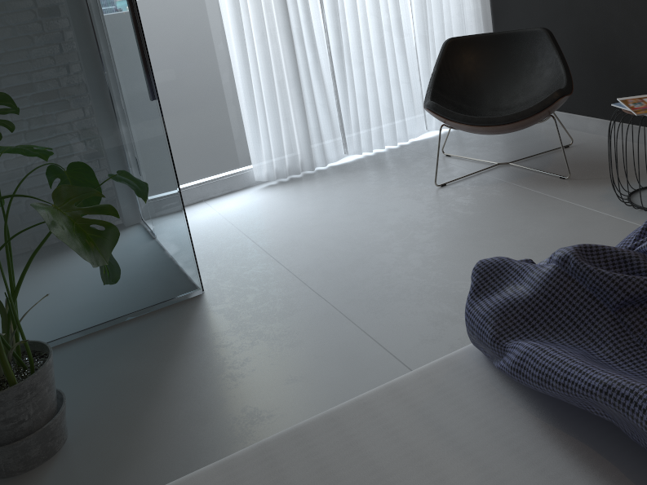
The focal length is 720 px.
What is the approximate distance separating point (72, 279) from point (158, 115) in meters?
0.71

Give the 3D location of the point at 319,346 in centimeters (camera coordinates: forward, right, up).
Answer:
(254, -1, -35)

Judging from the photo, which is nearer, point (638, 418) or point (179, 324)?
point (638, 418)

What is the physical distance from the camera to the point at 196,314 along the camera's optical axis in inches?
115

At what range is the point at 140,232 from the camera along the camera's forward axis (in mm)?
2898

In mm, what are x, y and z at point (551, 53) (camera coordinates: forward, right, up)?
(3814, 1253, 1033)

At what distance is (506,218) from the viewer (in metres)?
3.26

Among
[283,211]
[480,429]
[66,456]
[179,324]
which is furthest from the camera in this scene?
[283,211]

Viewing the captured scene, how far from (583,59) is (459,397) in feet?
10.6

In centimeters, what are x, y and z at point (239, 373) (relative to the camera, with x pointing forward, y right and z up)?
(247, -28, -43)

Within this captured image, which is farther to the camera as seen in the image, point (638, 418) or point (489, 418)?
point (489, 418)

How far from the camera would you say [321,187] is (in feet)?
13.5

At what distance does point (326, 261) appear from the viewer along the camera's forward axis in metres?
3.17

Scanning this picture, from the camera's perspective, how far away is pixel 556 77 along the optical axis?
3738mm

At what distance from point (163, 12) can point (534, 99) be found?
82.0 inches

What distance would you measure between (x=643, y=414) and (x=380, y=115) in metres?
3.60

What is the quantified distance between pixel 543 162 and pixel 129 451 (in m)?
2.64

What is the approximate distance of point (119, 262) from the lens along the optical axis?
2.90m

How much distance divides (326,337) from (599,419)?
4.52 feet

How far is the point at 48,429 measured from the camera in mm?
2192

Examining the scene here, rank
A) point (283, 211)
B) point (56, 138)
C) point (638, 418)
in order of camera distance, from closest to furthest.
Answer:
point (638, 418) < point (56, 138) < point (283, 211)

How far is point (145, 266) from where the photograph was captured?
9.68 feet
